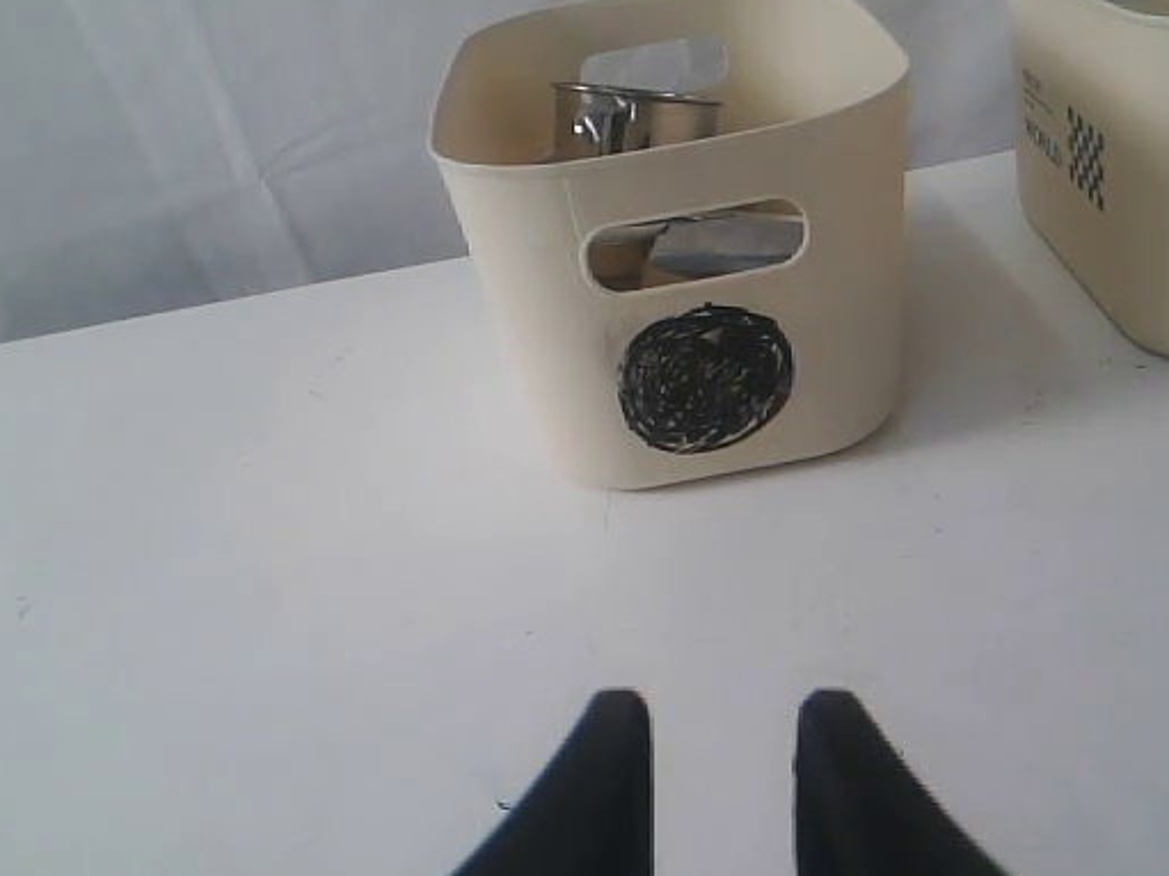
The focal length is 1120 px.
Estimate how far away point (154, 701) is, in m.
0.41
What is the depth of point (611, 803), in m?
0.11
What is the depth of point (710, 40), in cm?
62.6
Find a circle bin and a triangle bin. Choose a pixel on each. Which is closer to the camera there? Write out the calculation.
Circle bin: pixel (531, 296), depth ≈ 40.5 cm
Triangle bin: pixel (1167, 202), depth ≈ 45.0 cm
Compare the depths: 40.5 < 45.0
Answer: circle bin
